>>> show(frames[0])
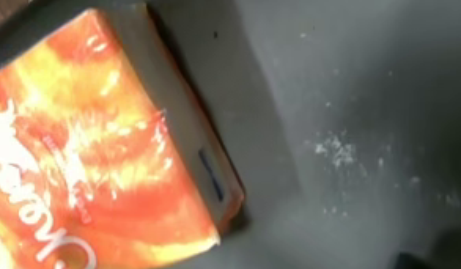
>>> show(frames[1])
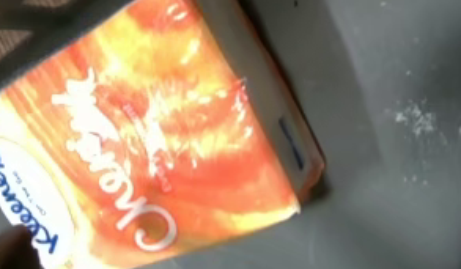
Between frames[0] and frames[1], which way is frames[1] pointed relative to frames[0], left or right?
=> left
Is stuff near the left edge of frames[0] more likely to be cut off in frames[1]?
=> no
